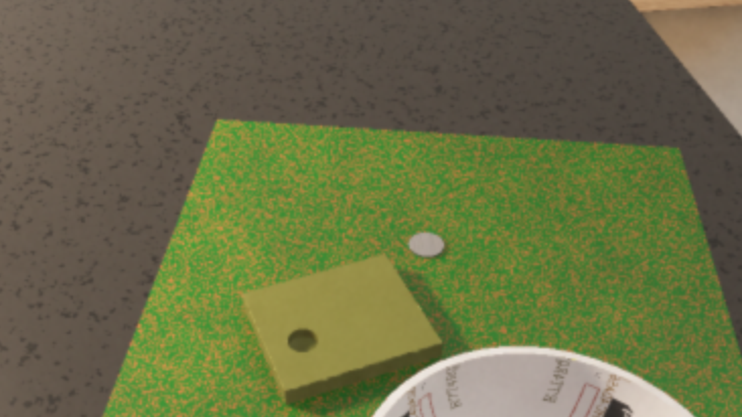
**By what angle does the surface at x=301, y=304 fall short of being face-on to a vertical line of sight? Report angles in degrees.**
0

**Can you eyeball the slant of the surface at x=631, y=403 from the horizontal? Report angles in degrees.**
82

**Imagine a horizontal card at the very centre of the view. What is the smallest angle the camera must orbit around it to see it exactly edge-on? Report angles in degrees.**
40

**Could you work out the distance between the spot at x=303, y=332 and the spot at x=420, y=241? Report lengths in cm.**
11.1

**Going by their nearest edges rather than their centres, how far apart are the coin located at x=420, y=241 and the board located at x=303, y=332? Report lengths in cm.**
2.2

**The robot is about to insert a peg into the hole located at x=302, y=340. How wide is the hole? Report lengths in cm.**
1.7

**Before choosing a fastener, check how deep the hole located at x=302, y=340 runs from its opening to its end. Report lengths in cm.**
0.7

